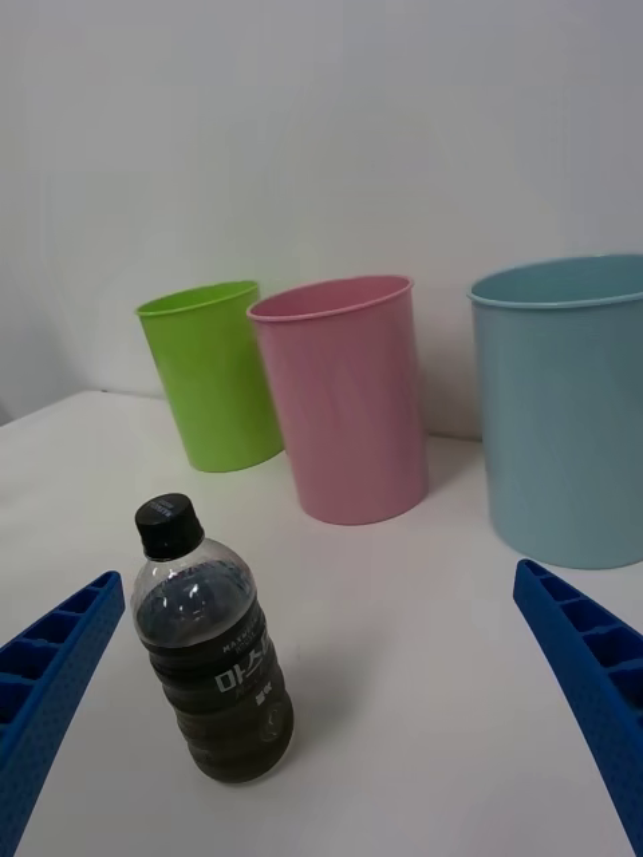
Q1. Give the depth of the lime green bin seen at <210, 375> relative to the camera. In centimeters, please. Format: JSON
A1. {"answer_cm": 63.7}

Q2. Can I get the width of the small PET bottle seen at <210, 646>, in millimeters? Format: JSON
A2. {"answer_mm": 65}

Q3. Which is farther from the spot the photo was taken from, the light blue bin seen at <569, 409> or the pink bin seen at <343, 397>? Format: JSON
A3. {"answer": "pink bin"}

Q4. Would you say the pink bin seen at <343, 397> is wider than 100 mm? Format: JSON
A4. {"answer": true}

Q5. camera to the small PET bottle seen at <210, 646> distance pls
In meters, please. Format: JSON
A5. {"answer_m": 0.271}

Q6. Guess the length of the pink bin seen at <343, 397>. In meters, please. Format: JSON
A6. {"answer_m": 0.263}

